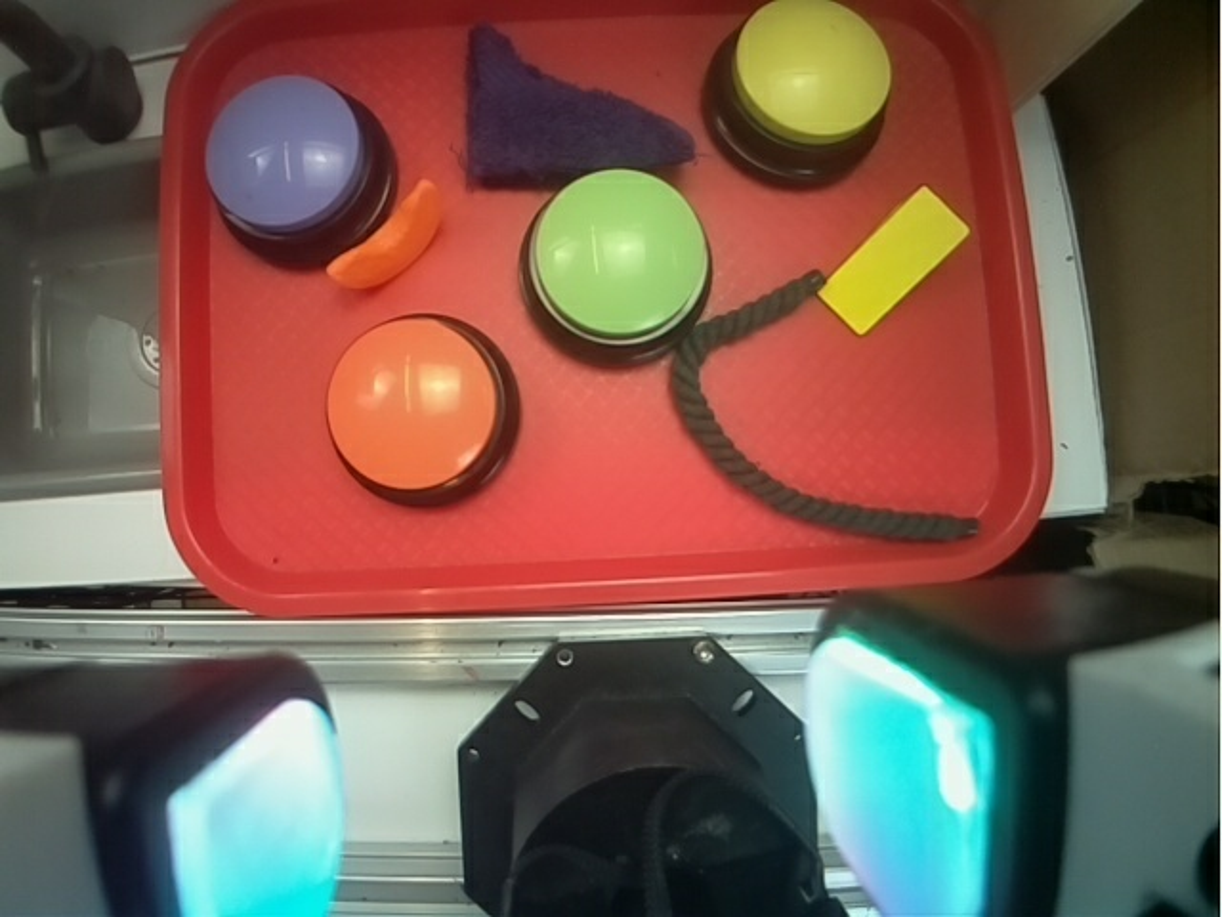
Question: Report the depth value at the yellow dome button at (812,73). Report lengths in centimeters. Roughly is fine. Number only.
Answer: 26

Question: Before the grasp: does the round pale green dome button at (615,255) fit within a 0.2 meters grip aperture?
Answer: yes

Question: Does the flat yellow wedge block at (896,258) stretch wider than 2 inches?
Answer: no

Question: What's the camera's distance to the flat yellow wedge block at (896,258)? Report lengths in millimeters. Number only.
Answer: 282

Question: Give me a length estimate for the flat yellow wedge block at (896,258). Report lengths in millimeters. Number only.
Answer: 68

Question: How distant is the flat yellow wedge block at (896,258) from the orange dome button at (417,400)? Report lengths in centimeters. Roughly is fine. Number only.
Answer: 22

